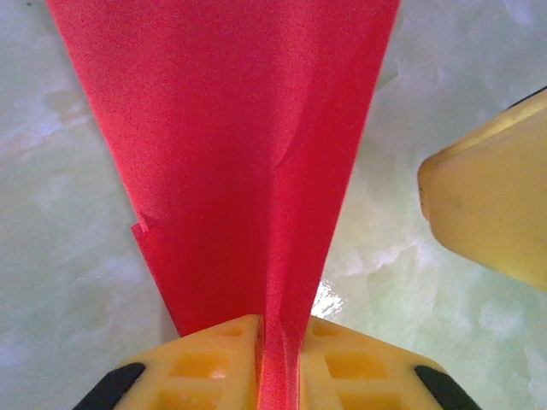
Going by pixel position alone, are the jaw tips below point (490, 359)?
No.
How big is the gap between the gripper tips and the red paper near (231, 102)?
The fingertips are 6.1 cm from the red paper.
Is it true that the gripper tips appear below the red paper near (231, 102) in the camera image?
Yes.
